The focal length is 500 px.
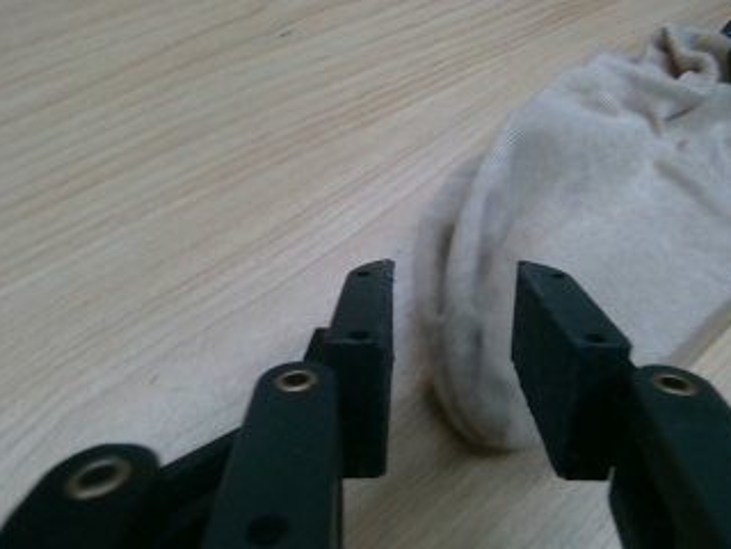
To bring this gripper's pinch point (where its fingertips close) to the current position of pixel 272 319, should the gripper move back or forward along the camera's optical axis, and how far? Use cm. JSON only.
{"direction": "forward", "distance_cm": 2.7}

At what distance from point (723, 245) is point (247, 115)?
16.4cm

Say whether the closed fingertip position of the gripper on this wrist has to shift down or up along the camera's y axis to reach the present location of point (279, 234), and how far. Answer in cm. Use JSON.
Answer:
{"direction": "up", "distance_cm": 2.0}

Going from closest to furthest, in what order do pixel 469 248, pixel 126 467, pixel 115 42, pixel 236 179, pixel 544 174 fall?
pixel 126 467 < pixel 469 248 < pixel 544 174 < pixel 236 179 < pixel 115 42

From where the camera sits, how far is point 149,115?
18.1 cm

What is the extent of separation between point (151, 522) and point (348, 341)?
3.3cm

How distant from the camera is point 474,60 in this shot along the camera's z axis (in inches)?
7.76

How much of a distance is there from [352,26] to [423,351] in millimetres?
148

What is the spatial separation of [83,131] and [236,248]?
0.248ft

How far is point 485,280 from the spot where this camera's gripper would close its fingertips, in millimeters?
15

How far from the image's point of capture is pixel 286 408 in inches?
2.60

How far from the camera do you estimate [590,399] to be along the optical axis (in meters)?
0.070

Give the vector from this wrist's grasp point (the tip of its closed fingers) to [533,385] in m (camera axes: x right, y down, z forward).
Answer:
(0.011, 0.012, -0.026)

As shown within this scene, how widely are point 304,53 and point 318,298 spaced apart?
111 mm

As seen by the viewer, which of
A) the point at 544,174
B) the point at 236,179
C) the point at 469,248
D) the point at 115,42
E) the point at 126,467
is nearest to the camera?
the point at 126,467

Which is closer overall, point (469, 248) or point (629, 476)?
point (629, 476)

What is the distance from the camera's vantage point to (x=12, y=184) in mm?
165

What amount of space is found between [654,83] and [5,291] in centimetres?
21.8

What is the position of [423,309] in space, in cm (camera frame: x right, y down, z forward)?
(1.5, 0.9, 12.7)

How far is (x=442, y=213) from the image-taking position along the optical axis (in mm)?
155

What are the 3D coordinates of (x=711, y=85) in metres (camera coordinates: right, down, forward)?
(0.126, -0.069, 0.170)

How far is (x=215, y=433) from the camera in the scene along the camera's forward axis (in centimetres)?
12.4

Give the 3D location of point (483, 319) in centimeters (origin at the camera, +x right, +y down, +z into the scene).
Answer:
(2.7, 1.0, 11.2)

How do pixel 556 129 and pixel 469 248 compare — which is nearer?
pixel 469 248

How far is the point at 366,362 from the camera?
7.6 centimetres

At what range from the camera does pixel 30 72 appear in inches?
7.60

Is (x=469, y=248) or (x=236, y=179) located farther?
(x=236, y=179)
